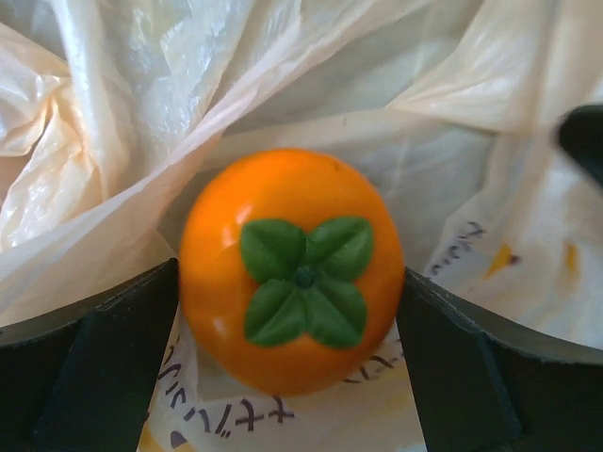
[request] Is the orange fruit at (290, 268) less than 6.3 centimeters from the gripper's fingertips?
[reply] yes
